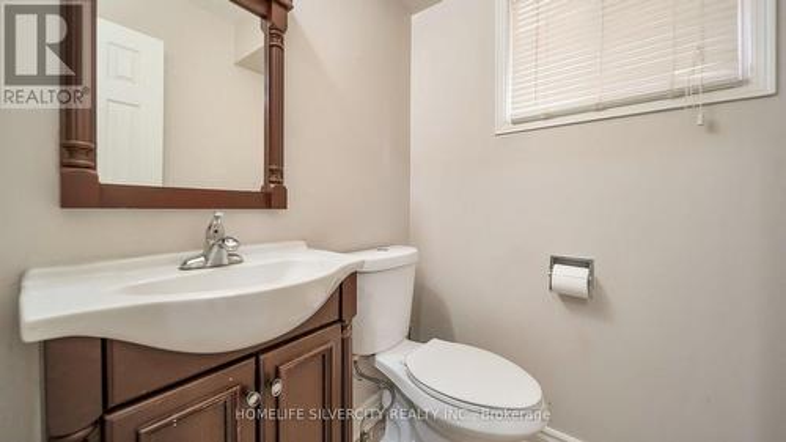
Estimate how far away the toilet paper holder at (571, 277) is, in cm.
119.2
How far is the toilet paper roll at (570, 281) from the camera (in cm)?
114.9
